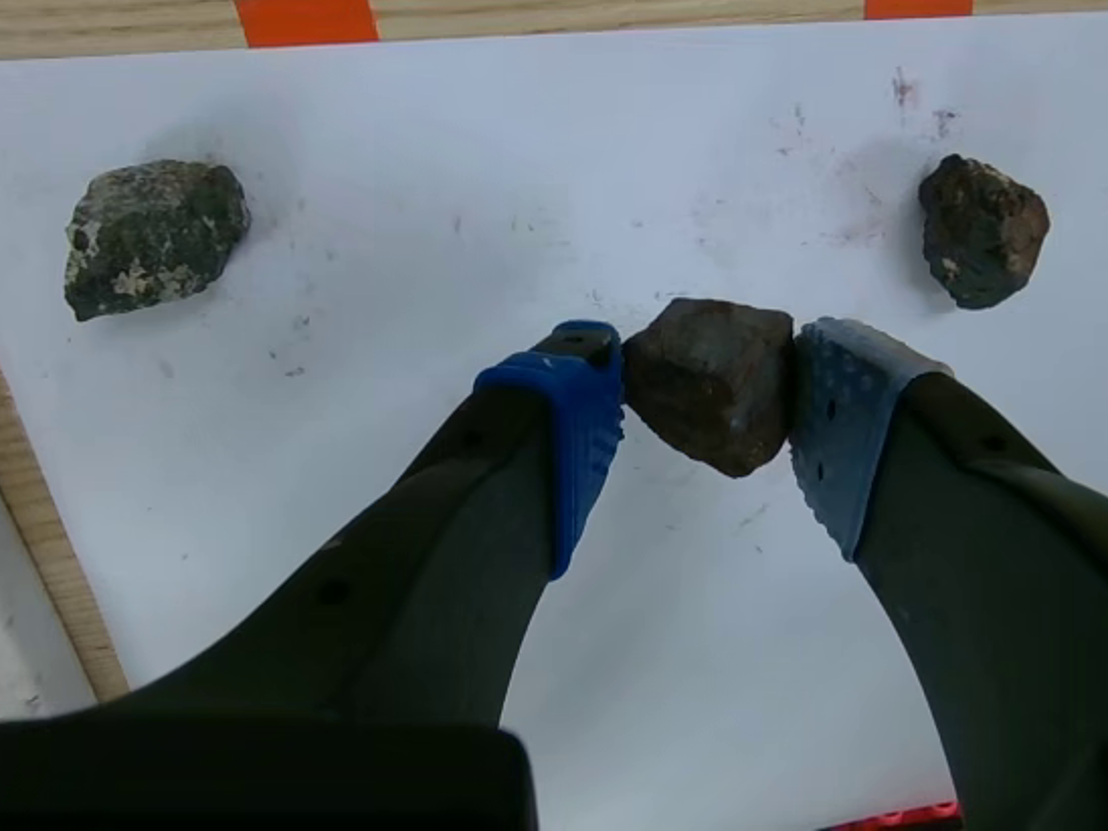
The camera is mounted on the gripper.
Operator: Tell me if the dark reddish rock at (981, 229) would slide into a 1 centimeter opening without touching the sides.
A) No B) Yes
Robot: A)
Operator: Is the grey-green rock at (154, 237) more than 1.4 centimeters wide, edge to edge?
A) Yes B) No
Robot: A)
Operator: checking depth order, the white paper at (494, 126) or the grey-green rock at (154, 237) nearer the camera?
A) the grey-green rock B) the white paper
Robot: A)
